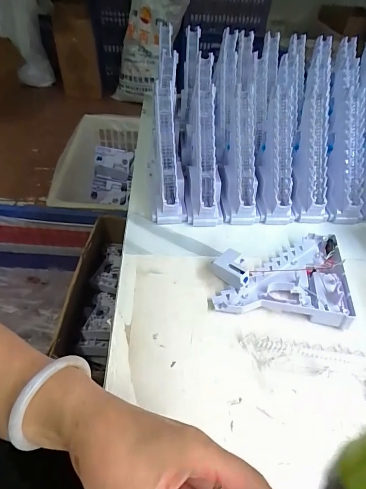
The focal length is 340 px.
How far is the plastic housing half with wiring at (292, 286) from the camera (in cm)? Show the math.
Edges: (212, 270), (347, 281)
True size ≈ 17.3 cm
Size in the image = sqrt((347 - 212)^2 + (281 - 270)^2) = 135 px
Depth = focal length * true size / size in the image = 340 * 17.3 / 135 = 43.6 cm
